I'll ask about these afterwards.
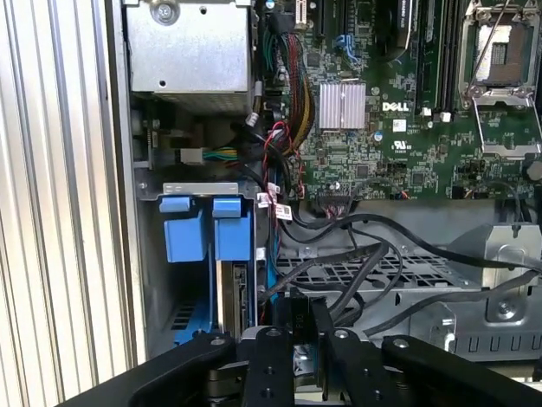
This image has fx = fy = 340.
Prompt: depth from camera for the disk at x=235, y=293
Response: 8.6in

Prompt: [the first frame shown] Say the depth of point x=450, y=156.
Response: 13.9in

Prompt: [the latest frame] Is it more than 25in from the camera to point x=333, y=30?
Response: No

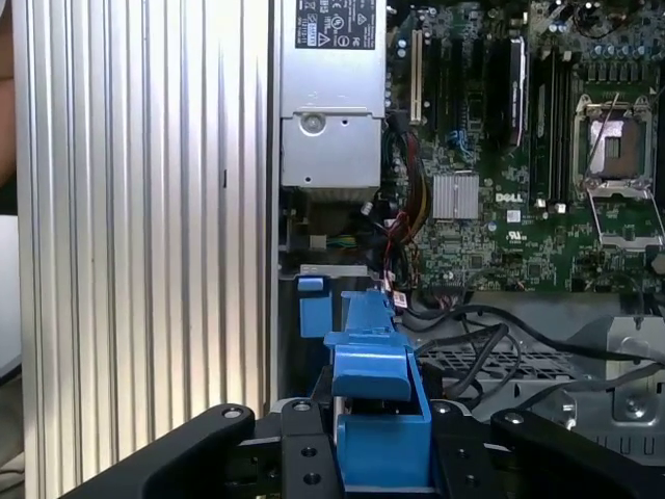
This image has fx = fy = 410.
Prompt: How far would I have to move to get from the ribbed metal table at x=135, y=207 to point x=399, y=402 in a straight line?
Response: 15.1in

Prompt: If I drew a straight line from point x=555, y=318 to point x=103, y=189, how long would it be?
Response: 19.0in

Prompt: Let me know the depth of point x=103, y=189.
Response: 16.2in

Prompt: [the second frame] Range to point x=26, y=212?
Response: 16.4in

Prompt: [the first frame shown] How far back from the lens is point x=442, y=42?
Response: 12.4in

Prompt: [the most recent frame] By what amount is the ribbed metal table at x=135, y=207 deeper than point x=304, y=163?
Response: 6.1in

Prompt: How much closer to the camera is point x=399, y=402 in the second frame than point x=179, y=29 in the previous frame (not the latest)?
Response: 2.7in

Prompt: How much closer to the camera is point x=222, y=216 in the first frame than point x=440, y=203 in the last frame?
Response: 7.9in

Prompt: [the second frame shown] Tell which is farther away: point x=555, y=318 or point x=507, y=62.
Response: Point x=555, y=318

